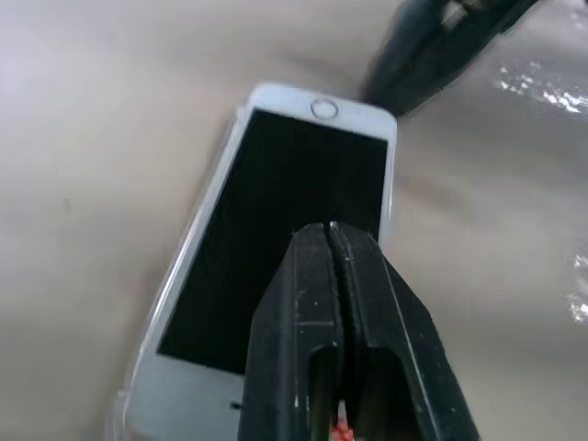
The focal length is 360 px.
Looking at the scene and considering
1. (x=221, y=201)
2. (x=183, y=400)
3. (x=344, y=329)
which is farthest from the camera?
(x=221, y=201)

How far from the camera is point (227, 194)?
0.392 ft

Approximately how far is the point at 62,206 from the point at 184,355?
0.060 meters

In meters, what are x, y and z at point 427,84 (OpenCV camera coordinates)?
(0.051, -0.053, 0.137)

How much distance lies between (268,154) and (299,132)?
0.016 meters

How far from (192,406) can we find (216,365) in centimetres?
1.1

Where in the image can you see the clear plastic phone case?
(175,271)

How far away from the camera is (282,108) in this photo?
0.141 metres

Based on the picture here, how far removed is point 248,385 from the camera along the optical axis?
0.176 feet

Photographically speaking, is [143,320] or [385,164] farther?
[385,164]

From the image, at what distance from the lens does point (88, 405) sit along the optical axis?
0.085 m

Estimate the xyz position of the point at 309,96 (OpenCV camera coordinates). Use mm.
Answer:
(6, -51, 146)

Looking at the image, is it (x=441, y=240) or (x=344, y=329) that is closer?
(x=344, y=329)

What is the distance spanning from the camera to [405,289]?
0.216ft

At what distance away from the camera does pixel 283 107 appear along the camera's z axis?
0.142 metres

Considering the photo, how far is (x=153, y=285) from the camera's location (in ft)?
0.330

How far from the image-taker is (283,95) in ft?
0.475
